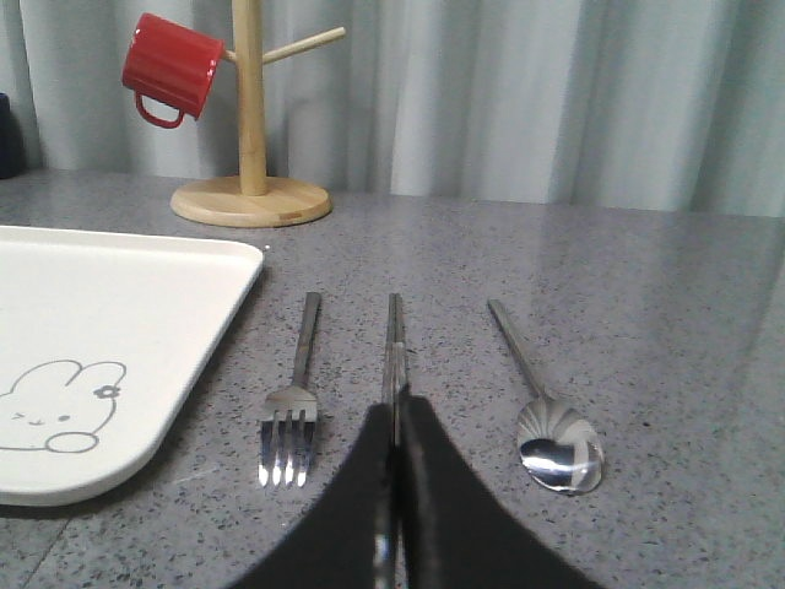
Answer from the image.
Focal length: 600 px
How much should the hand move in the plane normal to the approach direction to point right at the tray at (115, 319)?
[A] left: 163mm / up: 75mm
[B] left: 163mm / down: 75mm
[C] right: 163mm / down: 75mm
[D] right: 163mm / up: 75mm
[B]
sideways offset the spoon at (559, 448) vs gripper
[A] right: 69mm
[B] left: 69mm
[A]
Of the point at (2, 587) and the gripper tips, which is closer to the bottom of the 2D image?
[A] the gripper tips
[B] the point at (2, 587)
[B]
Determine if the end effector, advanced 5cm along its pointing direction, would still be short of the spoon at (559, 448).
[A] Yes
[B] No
[A]
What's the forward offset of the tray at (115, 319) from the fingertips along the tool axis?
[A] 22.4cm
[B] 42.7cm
[A]
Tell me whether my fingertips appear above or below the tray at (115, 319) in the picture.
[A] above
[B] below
[B]
